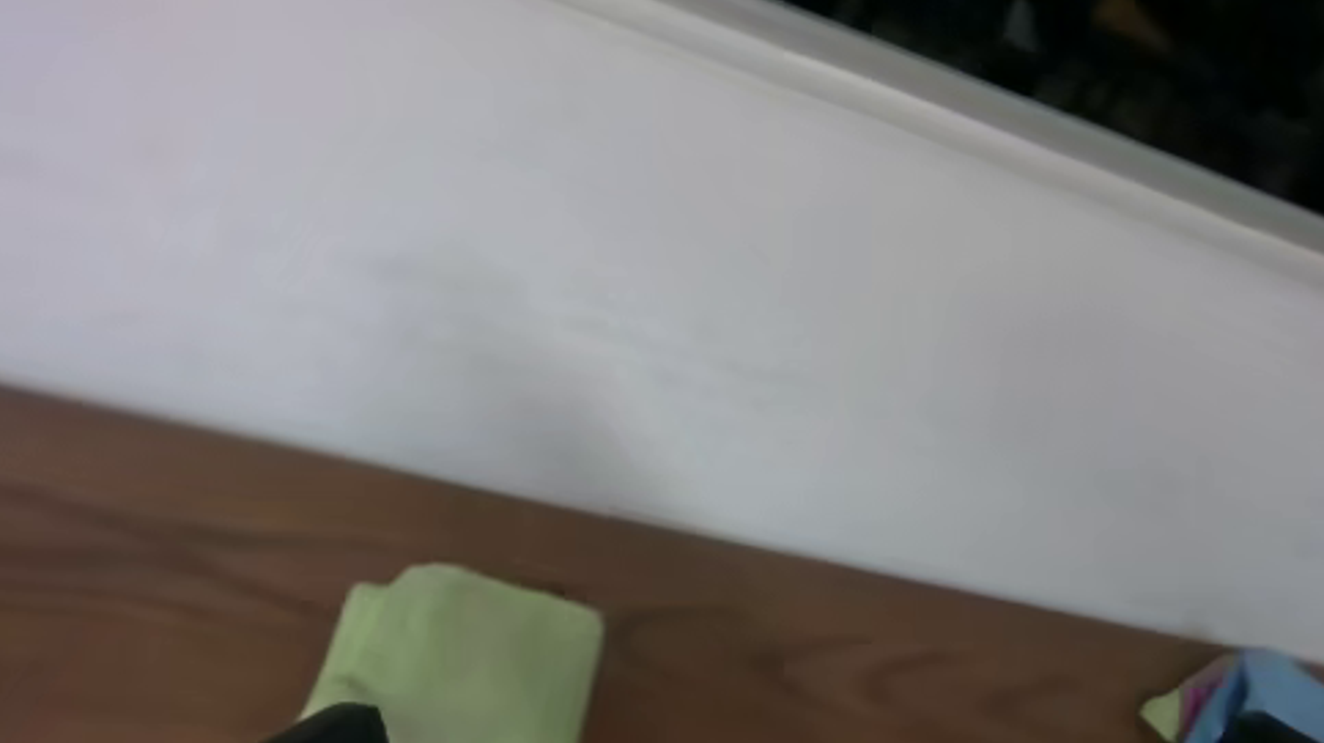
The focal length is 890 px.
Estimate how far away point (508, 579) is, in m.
0.635
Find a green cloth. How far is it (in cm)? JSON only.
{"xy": [464, 651], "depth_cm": 54.8}
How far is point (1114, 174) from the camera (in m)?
0.564
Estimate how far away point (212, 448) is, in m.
0.620
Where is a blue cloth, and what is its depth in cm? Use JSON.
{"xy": [1267, 684], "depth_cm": 71.6}
